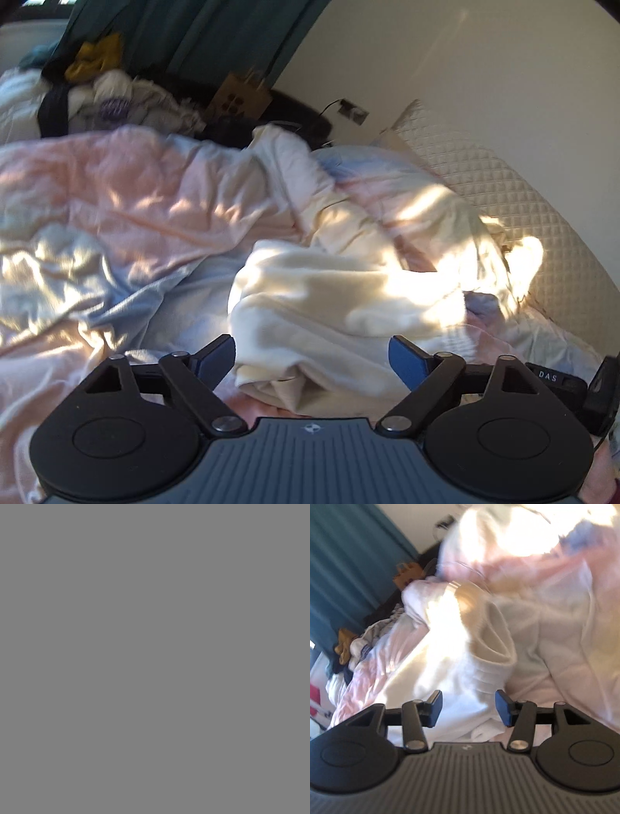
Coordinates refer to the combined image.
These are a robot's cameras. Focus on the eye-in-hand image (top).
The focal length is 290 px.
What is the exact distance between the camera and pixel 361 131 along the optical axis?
1.275 metres

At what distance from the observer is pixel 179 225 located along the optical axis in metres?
0.402

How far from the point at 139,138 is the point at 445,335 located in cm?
67.1

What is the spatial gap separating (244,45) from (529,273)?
1.917 metres

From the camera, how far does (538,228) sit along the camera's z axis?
1038mm

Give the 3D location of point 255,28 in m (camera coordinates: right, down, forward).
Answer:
(-0.350, -1.377, 1.169)

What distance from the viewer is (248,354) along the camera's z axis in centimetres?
31.0

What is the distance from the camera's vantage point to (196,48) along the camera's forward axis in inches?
42.28

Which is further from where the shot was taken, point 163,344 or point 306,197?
point 306,197

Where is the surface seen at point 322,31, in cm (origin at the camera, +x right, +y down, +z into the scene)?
(3.3, -144.5, 129.6)

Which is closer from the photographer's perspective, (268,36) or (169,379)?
(169,379)

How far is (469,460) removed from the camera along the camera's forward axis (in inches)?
1.73

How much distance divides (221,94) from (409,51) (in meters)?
0.970

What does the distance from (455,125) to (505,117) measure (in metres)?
0.253

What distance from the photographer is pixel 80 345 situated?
0.229 meters

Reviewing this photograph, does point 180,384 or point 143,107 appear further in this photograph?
point 143,107

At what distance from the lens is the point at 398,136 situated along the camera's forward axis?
3.843 ft
